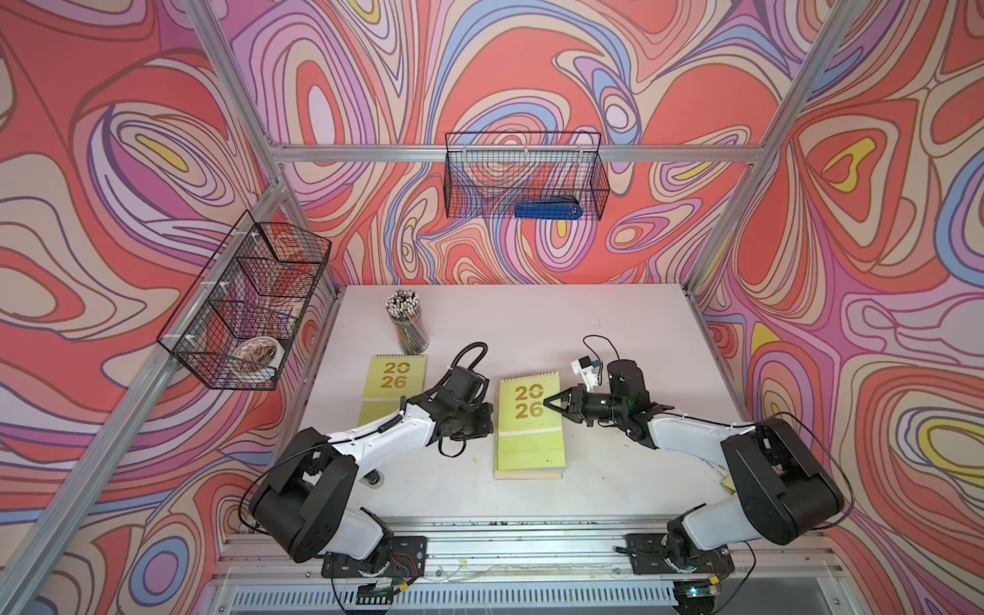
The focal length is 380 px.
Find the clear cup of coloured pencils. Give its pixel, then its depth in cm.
(403, 308), 92.8 cm
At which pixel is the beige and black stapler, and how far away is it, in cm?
(373, 478), 81.4 cm
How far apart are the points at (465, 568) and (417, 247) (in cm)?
84.3
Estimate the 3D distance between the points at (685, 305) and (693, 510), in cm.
70.0
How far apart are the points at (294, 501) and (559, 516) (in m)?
0.564
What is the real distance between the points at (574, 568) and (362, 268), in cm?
99.5
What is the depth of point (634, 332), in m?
1.121
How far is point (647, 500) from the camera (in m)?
0.831
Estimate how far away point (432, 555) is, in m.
0.764
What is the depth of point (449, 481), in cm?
85.7
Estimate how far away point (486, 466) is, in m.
0.866
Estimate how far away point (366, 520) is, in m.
0.615
